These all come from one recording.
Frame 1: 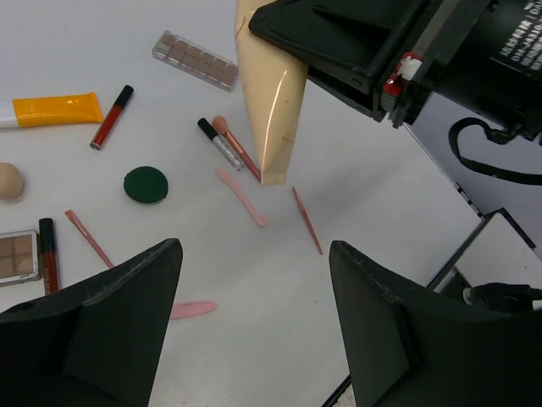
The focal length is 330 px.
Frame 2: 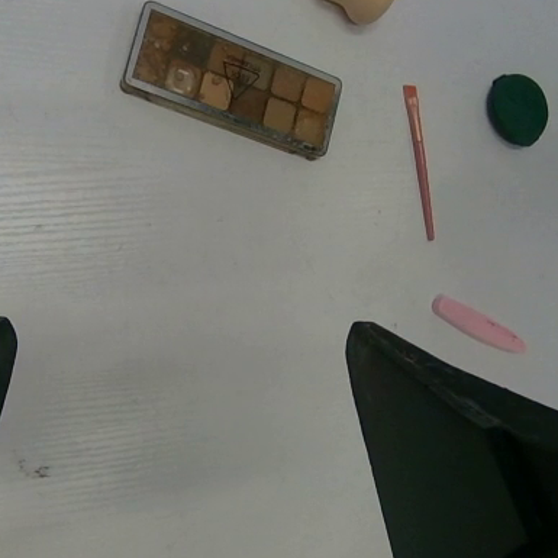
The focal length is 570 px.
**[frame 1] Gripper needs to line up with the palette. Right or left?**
left

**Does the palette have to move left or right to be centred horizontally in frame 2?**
right

